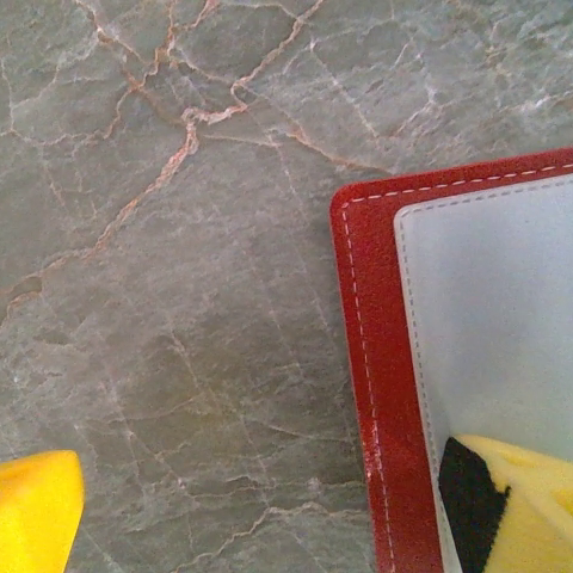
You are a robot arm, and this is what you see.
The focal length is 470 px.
left-right and up-down from the tool axis to the red card holder @ (364, 208) (m; positive means right and down) = +0.021, -0.045
left-right and up-down from the tool axis to the wallet @ (492, 275) (m; positive means right and down) = +0.045, -0.034
the red card holder @ (364, 208) approach depth from the gripper tips (m) = 0.024
